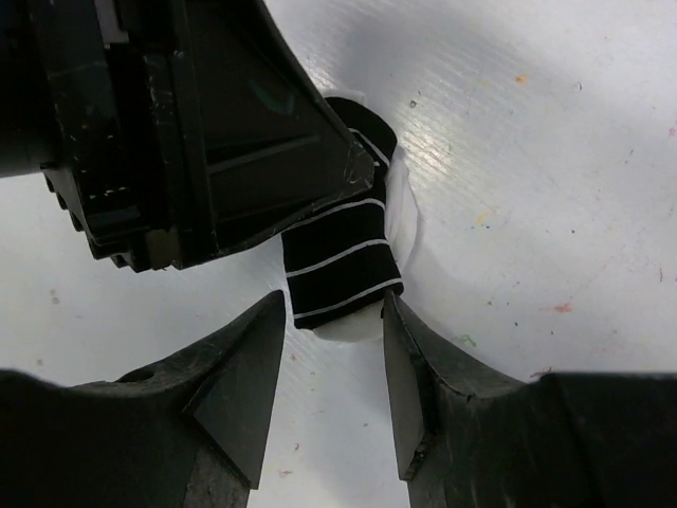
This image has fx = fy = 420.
point (204, 445) range from camera:
7 cm.
point (491, 388) range from camera:
7 cm.
point (379, 43) range from camera:
18 cm.
